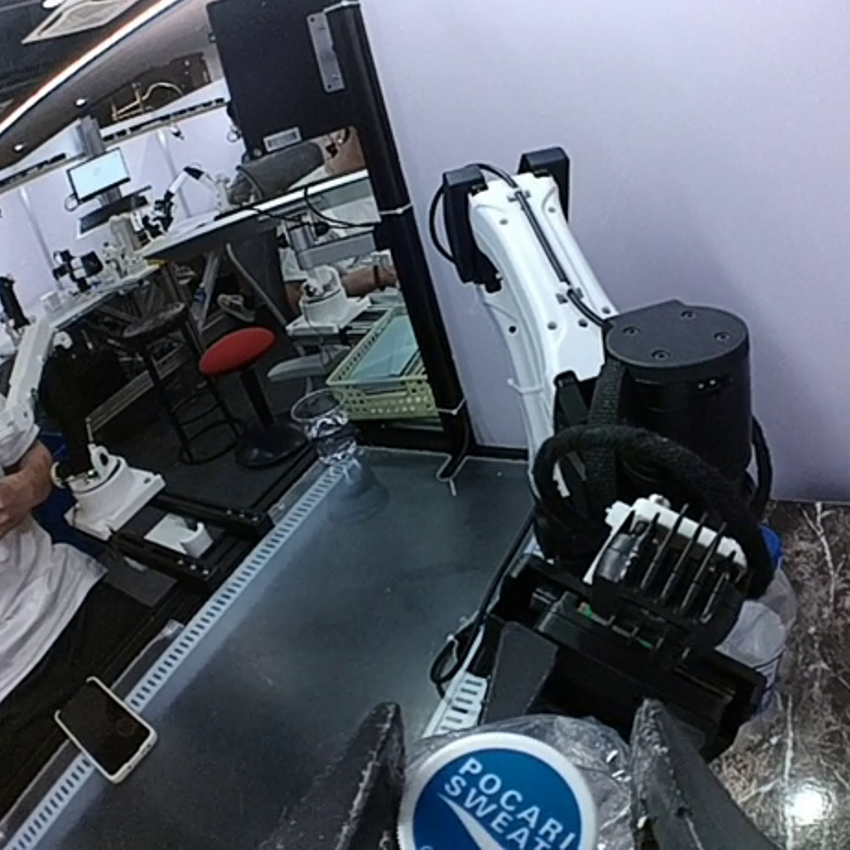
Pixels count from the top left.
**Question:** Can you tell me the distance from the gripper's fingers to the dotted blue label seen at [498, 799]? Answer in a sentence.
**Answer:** The distance separating the dotted blue label seen at [498, 799] from the fingertips is 0.016 meters.

